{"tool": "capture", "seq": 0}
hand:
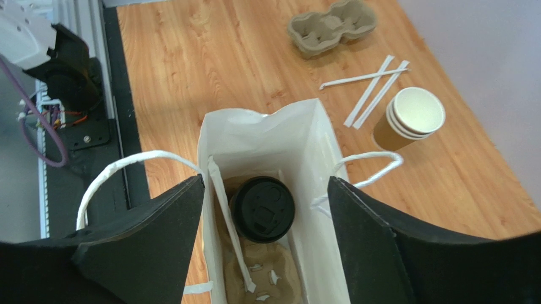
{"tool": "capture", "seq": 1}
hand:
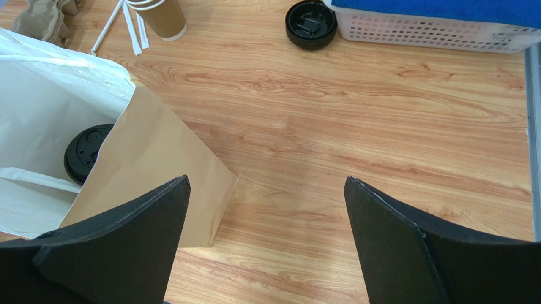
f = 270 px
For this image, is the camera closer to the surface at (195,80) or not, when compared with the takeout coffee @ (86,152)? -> No
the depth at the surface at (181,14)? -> 20.6 inches
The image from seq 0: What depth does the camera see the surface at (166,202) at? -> 4.0 inches
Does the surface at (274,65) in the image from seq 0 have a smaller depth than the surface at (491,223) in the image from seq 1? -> No
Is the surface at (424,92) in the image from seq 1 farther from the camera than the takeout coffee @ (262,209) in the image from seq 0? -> Yes
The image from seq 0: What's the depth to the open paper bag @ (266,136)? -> 11.5 inches
